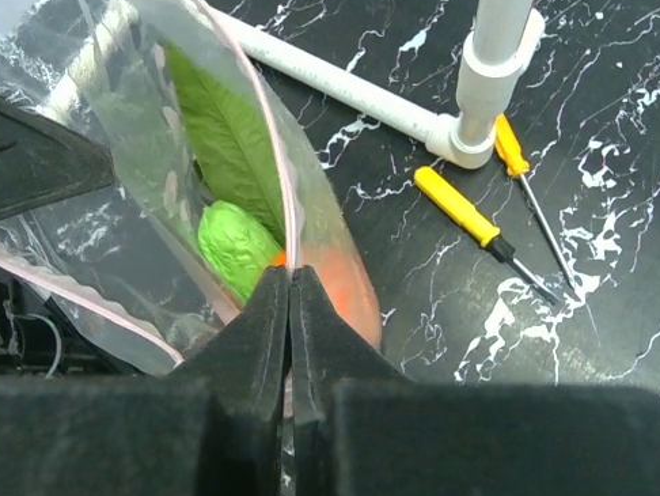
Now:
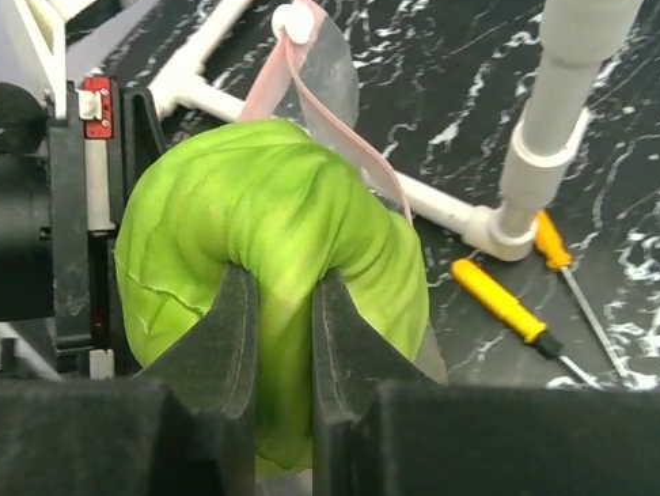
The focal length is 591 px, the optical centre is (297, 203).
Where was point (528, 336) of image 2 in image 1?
[484, 240]
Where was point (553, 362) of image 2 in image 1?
[505, 264]
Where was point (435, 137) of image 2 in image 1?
[404, 44]
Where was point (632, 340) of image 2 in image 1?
[581, 244]
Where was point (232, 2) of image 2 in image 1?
out of view
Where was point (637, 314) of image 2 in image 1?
[588, 220]
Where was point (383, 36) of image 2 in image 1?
out of view
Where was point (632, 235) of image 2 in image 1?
[590, 143]
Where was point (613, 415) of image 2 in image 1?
on the gripper
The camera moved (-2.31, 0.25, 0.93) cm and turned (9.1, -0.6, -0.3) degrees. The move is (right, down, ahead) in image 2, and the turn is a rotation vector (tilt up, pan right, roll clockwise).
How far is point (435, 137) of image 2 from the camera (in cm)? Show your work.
In image 1: (404, 44)
Lens distortion: small
Without the rotation = (404, 44) rotated by (-9.1, 0.6, 0.3) degrees = (408, 142)
Parallax in x = 408 − 435 = -27 px
Pixels from centre = 408 − 297 = 111 px
Depth = (focal length × move right − pixels from centre × move ahead) / parallax = (591 × (-2.31) − 111 × 0.93) / (-27) = (-1365.21 − 103.23) / (-27) = -1468.44 / (-27) = 54.4 cm
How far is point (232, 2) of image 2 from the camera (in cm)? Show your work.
In image 1: out of view, so can't triangulate
Estimated depth ≈ 62.9 cm
